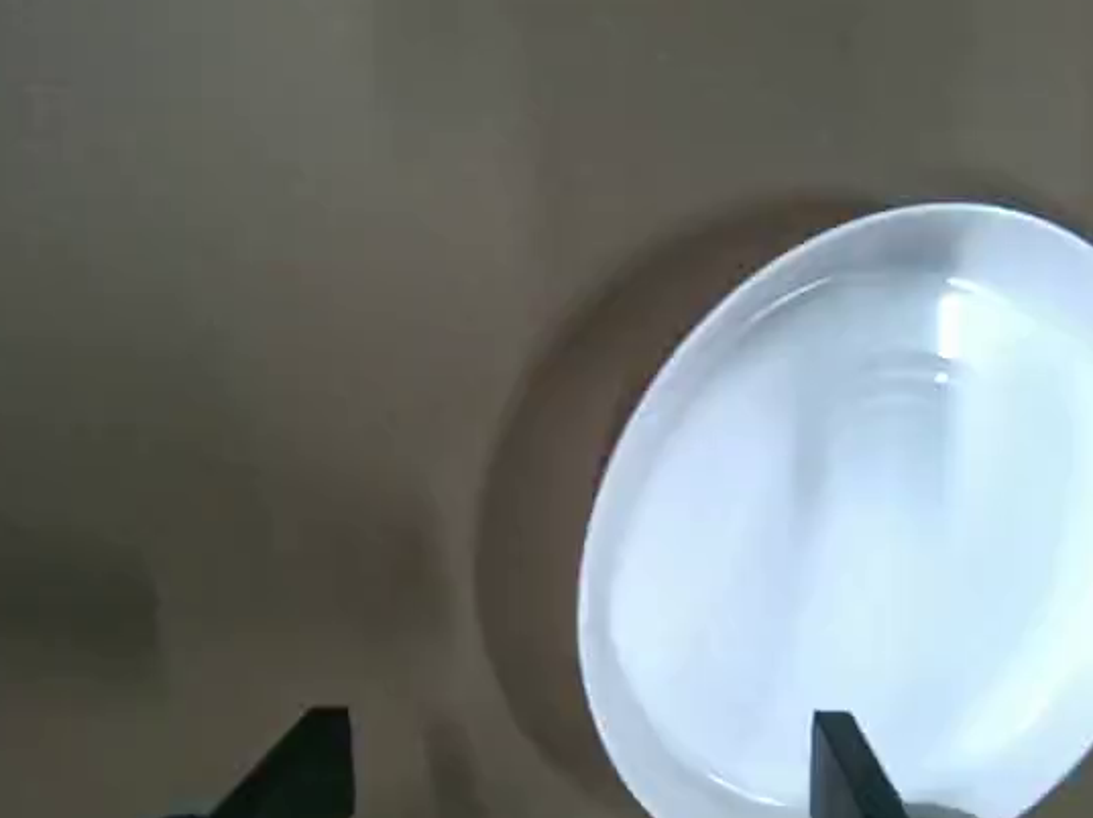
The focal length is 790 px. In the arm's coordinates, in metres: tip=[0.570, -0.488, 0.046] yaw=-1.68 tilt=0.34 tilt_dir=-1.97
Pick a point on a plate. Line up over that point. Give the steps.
Plate: pixel (894, 501)
Spot straight below the gripper: (541, 634)
Gap right in the picture ≈ 0.099 m
Gap up in the picture ≈ 0.026 m
Picture right, in the arm's axes = (cos(yaw), sin(yaw)) = (cos(-1.68), sin(-1.68)) = (-0.109, -0.994)
Picture up, in the arm's axes = (-sin(yaw), cos(yaw)) = (0.994, -0.109)
Move = gap right × picture right + gap up × picture up = 0.099 × (-0.109, -0.994) + 0.026 × (0.994, -0.109) = (0.015, -0.101) m
Goal = tip + move = (0.570, -0.488) + (0.015, -0.101) = (0.585, -0.589) m
Length of the move = √(0.015² + (-0.101)²) = 0.102 m
Lined up before moving (within 0.02 m)? 0.102 ≥ 0.02, so no
